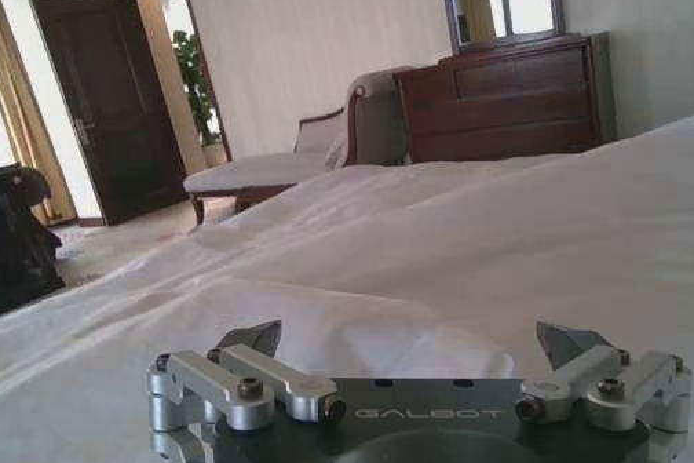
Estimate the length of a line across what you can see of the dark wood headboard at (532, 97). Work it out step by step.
Actual span ~ 114.7 cm
Edges: (405, 109), (609, 90)
Span in pixels = sqrt((609 - 405)**2 + (109 - 90)**2) = 205 px
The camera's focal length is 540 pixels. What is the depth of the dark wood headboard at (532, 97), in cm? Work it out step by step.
Distance from the camera = focal length * actual span / span in pixels = 540 * 114.7 / 205 = 302.1 cm
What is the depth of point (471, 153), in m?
3.140
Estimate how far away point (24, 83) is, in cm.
477.4
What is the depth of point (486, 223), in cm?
57.5
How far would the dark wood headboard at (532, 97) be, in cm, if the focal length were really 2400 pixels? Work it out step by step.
Distance from the camera = focal length * actual span / span in pixels = 2400 * 114.7 / 205 = 1342.8 cm
